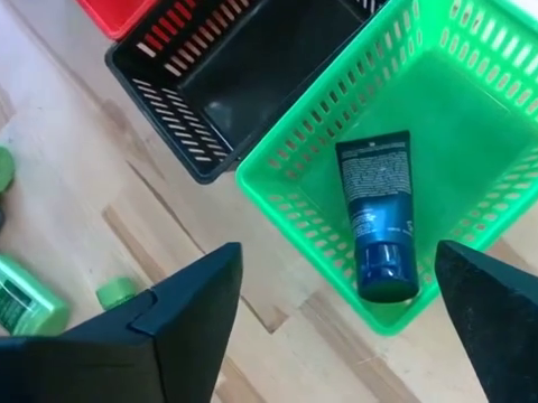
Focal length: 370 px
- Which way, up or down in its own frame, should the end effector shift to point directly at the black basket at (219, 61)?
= up
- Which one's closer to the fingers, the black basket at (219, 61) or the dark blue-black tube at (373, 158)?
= dark blue-black tube
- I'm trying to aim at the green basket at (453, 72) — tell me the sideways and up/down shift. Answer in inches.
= right by 2.9 / up by 2.1
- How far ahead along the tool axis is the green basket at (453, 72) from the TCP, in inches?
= 5.4
